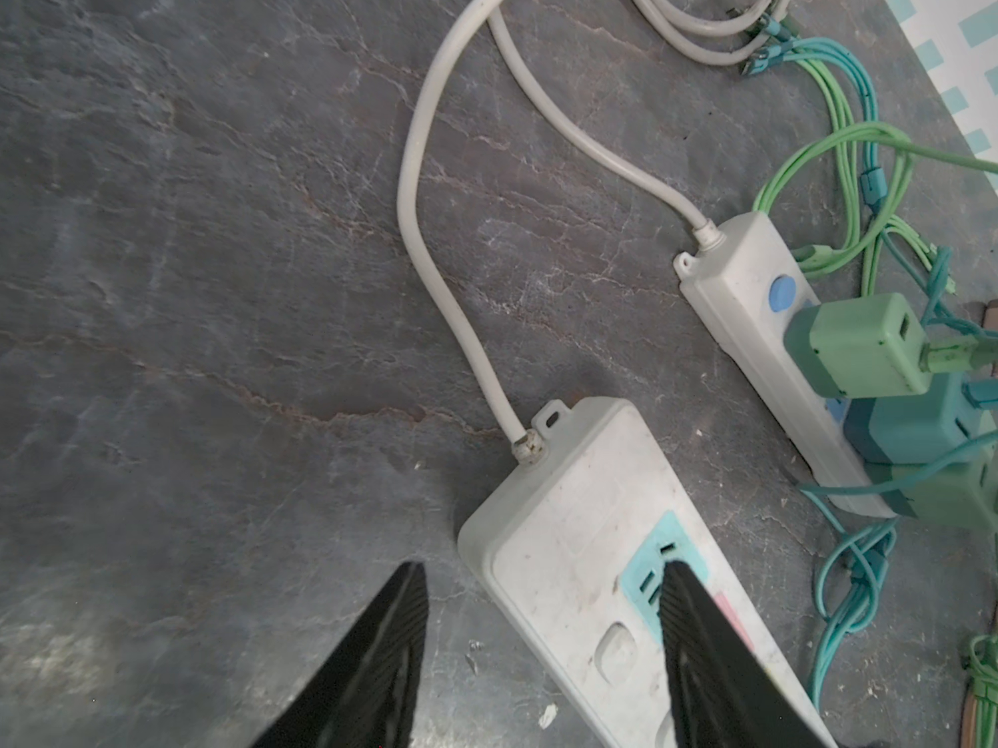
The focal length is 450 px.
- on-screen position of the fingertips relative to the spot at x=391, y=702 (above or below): above
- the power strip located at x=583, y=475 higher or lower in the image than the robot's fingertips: higher
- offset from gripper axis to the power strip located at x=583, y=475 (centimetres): 1.7 right; 2.3 down
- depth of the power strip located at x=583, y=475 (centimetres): 15.6
